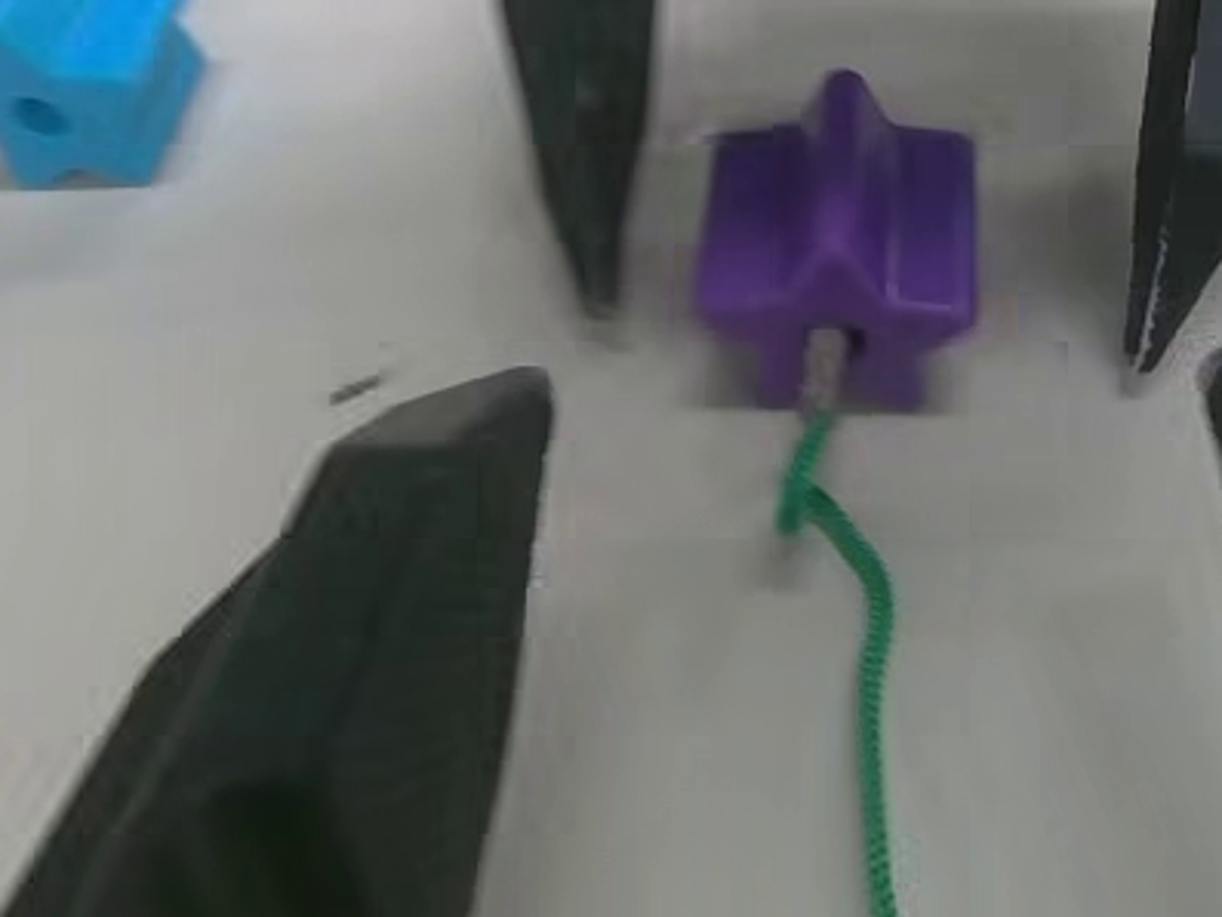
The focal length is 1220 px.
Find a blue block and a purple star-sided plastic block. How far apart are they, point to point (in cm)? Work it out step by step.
Blue block: at (72, 63), depth ≈ 17.0 cm
Purple star-sided plastic block: at (844, 213), depth ≈ 12.9 cm
Difference across the image ≈ 10.9 cm
Depth difference = 17.0 - 12.9 = 4.1 cm
Distance = √(difference across the image² + depth difference²) = √(10.9² + 4.1²) = 11.6 cm
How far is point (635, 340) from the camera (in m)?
0.157
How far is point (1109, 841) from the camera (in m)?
0.115
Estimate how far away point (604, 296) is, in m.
0.153
